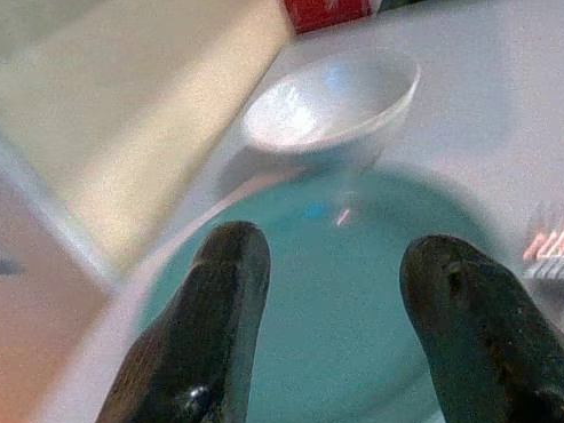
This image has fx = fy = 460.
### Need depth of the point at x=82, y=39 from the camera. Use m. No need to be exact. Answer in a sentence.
From where the picture was taken, the point at x=82, y=39 is about 0.43 metres away.

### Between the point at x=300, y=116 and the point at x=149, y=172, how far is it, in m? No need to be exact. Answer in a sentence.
Between the point at x=149, y=172 and the point at x=300, y=116, the distance is 0.16 metres.

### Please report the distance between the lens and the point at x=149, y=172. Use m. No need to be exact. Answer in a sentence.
Seen from the camera, the point at x=149, y=172 lies at a depth of 0.47 metres.

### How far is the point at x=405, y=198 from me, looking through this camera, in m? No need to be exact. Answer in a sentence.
Measured from the camera, the point at x=405, y=198 is 0.31 metres away.

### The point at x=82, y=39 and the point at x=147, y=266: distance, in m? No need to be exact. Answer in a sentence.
As the crow flies, the point at x=82, y=39 to the point at x=147, y=266 is 0.21 metres.

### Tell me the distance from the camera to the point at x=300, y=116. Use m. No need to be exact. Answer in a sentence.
The range from the camera to the point at x=300, y=116 is 0.44 metres.

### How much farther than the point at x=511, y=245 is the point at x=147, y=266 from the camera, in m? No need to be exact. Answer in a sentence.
Relative to the point at x=511, y=245, the point at x=147, y=266 is further back by 0.14 metres.

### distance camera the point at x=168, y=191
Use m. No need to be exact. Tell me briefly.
The point at x=168, y=191 is at a depth of 0.49 metres.

